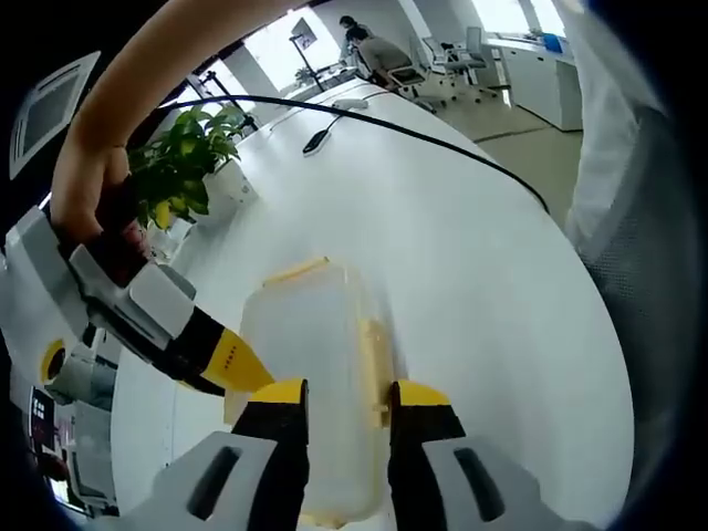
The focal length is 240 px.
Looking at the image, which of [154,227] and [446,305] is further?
[154,227]

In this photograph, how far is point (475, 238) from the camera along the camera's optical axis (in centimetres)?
21.2

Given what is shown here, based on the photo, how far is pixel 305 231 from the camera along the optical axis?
341 mm

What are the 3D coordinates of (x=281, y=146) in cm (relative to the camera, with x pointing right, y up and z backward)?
(-24.7, 45.9, -72.9)

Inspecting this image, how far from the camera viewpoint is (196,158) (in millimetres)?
387

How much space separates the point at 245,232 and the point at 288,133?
64.3cm

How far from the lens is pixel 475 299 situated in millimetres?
181

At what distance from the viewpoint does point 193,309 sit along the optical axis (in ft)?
0.29

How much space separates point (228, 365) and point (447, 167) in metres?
0.34

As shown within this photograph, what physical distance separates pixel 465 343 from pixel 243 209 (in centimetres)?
54.4

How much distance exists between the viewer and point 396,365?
0.595 ft

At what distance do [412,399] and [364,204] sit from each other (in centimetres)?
27.6

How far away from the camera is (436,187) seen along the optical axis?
275 millimetres

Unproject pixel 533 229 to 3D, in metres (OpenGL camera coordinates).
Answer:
(0.189, 0.046, -0.183)

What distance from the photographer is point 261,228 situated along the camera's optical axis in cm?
41.4

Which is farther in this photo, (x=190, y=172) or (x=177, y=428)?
(x=190, y=172)

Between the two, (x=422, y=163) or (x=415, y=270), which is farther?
(x=422, y=163)
